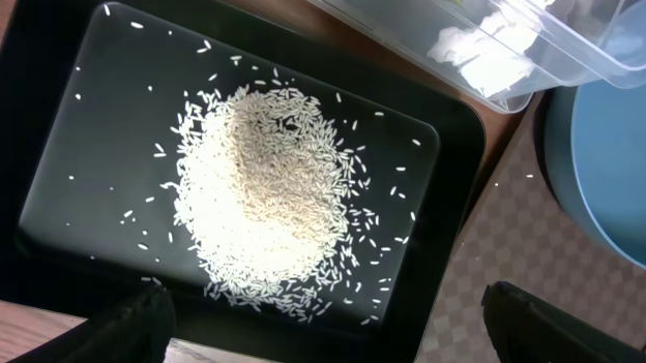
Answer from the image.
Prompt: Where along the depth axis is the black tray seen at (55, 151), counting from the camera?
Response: 20.8 cm.

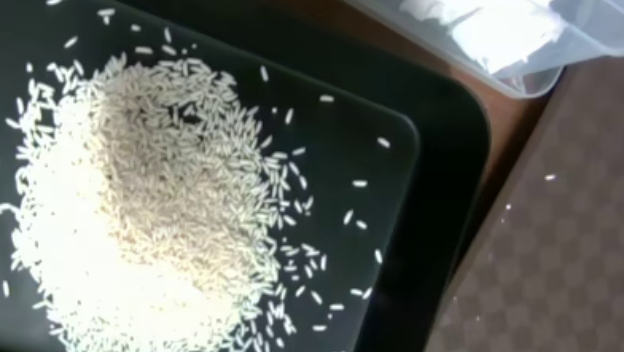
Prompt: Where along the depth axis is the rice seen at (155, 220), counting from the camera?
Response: 22.1 cm.

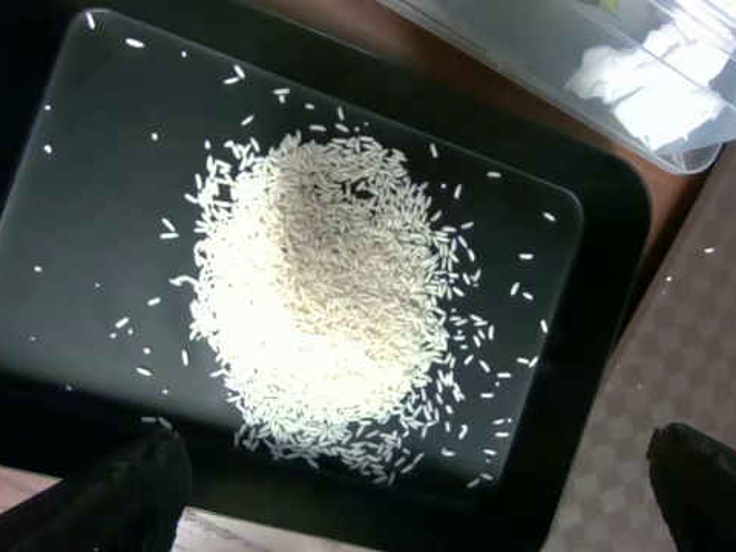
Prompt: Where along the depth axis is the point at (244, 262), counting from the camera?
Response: 22.9 cm.

